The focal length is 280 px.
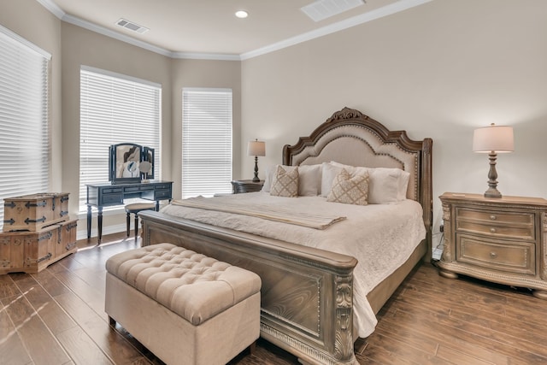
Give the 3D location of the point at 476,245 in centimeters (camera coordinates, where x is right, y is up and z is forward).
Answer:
(191, -59, 265)

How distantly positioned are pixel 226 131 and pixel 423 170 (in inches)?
133

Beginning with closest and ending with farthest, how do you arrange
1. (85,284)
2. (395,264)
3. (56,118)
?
(395,264)
(85,284)
(56,118)

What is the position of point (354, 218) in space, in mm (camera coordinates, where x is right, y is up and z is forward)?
(600, -267, 2096)

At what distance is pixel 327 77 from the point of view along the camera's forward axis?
13.5 feet

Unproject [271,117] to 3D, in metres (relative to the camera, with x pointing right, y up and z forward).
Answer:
(-0.04, 1.11, 4.82)

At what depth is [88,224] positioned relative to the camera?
13.2 ft

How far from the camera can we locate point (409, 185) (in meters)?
3.33

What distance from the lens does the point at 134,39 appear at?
14.8 ft

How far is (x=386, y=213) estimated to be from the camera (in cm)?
245

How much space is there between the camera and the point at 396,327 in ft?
6.36

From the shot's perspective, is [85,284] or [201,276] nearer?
[201,276]

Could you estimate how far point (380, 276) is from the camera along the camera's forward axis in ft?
6.18

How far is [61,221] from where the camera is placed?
3299 mm

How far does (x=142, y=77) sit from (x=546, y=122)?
5.34 m

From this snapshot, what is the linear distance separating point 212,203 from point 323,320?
1561 mm

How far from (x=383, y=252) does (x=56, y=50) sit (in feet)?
15.1

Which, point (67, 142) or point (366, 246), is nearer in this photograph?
point (366, 246)

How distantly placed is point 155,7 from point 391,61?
9.88 feet

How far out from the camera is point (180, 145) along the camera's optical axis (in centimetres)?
514

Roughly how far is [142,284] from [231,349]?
62 cm

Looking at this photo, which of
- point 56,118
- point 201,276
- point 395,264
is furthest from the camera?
point 56,118

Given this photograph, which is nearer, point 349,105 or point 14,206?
point 14,206
